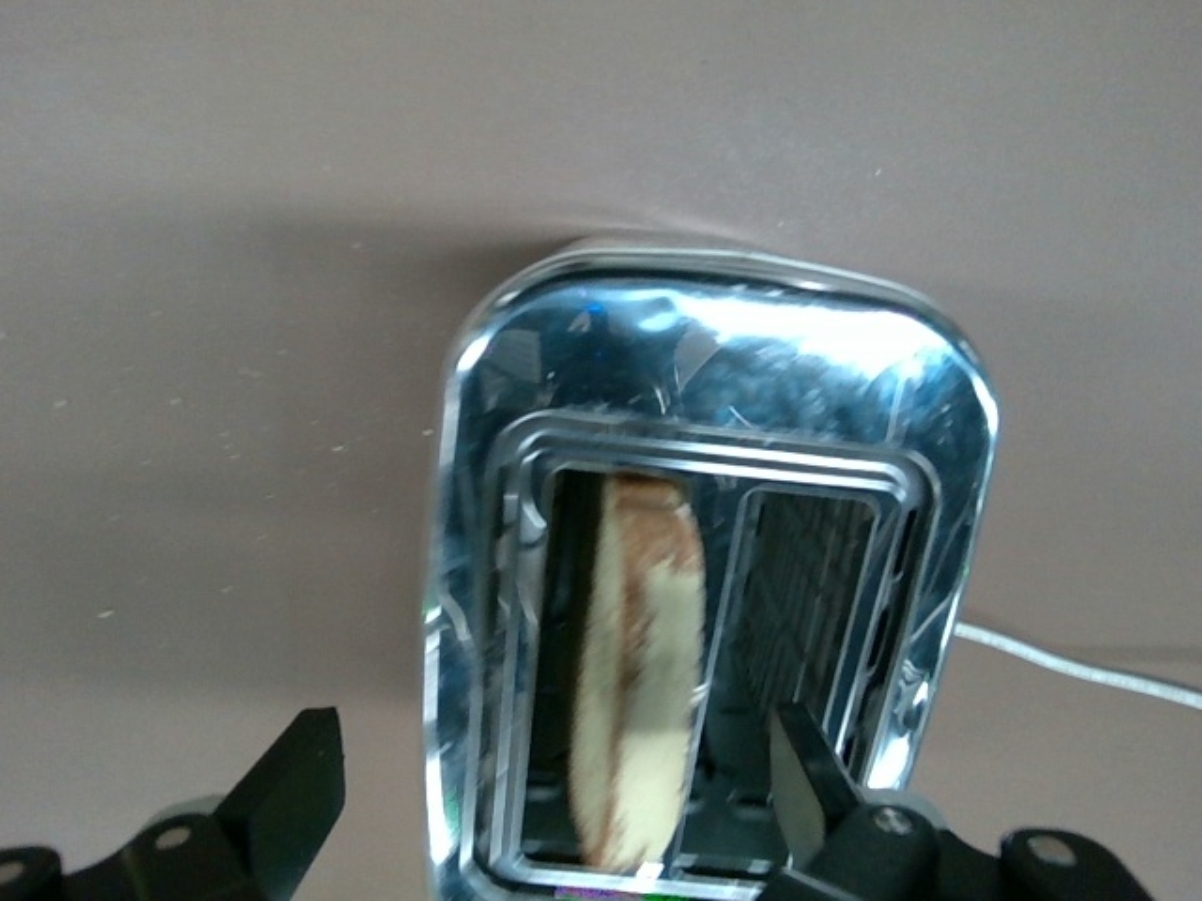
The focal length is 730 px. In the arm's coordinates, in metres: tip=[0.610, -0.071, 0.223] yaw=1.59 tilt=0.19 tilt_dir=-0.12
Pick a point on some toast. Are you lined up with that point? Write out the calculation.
Toast: at (639, 676)
Where the gripper would land: (570, 613)
Error right in the picture ≈ 0.019 m
Error up in the picture ≈ 0.001 m
Picture right, in the arm's axes = (cos(yaw), sin(yaw)) = (cos(1.59), sin(1.59)) = (-0.019, 1.000)
Picture up, in the arm's axes = (-sin(yaw), cos(yaw)) = (-1.000, -0.019)
Move = error right × picture right + error up × picture up = 0.019 × (-0.019, 1.000) + 0.001 × (-1.000, -0.019) = (-0.001, 0.019) m
New position = tip + move = (0.610, -0.071) + (-0.001, 0.019) = (0.609, -0.052) m
Length of the move = √((-0.001)² + 0.019²) = 0.019 m
Lined up (within 0.02 m)? 0.019 < 0.02, so yes
